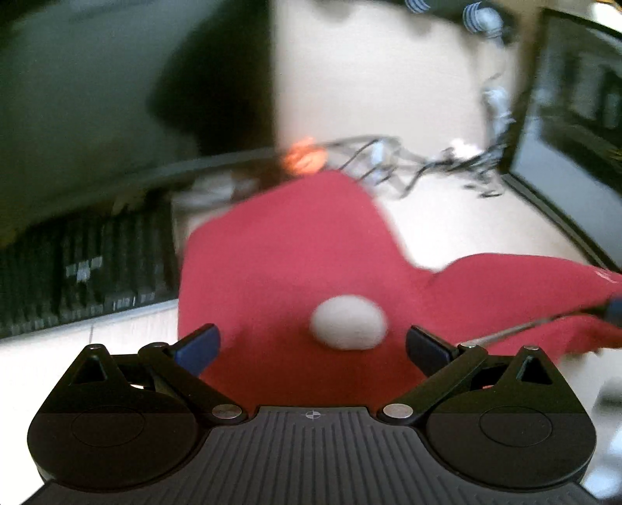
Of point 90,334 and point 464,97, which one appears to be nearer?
point 90,334

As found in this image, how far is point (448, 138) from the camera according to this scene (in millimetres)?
508

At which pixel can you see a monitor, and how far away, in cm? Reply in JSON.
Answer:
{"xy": [97, 97], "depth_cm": 18.5}

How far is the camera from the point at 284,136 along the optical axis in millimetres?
417

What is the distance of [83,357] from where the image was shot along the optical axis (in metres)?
0.071

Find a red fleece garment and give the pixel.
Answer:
[288, 256]

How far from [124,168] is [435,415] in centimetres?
31.6

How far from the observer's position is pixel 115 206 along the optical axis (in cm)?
28.8

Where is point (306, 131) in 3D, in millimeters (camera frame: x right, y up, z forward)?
(-10, 200, 424)

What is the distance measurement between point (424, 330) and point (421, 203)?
13.70 inches

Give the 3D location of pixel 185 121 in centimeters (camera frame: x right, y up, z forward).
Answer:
(-12.4, 13.5, 24.0)

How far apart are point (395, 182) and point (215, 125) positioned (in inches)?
12.30

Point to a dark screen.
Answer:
[575,117]

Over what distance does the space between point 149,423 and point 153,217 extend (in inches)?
11.20

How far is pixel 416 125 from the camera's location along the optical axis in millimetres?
471

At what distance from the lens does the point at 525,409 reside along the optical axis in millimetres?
50

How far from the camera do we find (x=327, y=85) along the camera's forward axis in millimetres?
380

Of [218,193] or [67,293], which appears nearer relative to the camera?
[67,293]

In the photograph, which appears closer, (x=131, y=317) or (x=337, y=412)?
(x=337, y=412)

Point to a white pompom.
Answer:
[348, 323]

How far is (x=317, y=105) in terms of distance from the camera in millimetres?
398

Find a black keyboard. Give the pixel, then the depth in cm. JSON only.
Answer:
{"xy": [78, 268], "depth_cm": 23.6}
